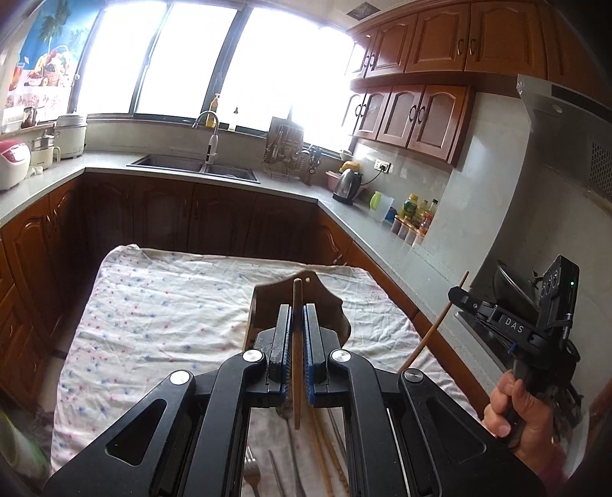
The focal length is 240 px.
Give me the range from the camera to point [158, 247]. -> 1.254 m, roughly.
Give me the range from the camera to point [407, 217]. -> 1.248 m, roughly.
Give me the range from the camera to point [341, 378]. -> 0.073 m, roughly.
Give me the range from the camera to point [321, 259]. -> 1.277 m, roughly.
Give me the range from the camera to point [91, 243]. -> 1.064 m, roughly.
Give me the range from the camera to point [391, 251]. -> 0.940 m, roughly.
